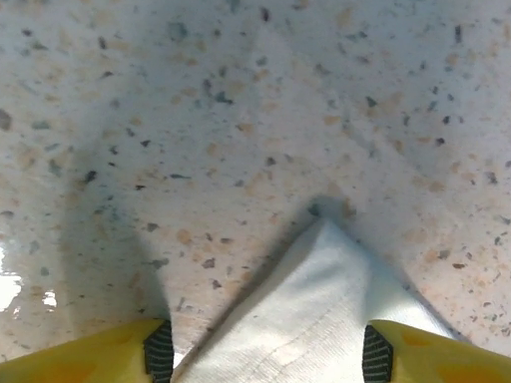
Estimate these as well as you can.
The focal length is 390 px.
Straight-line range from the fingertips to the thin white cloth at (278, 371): 1.7 centimeters.
